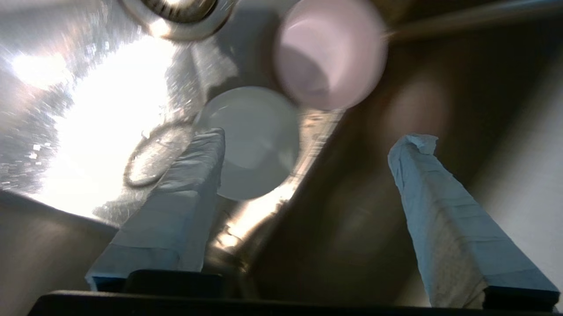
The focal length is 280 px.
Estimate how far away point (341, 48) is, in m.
0.365
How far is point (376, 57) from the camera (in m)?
0.345
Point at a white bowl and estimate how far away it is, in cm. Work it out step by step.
Pixel: (251, 111)
Endpoints: (235, 88), (270, 190)
Span in pixels = √((270 − 235)² + (190 − 88)²) = 108 px
Actual span ≈ 13.8 cm
Distance = focal length × actual span / span in pixels = 280 × 13.8 / 108 = 35.8 cm
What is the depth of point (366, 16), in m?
0.344
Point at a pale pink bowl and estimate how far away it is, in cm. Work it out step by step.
Pixel: (331, 44)
Endpoints: (274, 55), (386, 55)
Span in pixels = 386 − 274 = 112 px
Actual span ≈ 13.9 cm
Distance = focal length × actual span / span in pixels = 280 × 13.9 / 112 = 34.8 cm
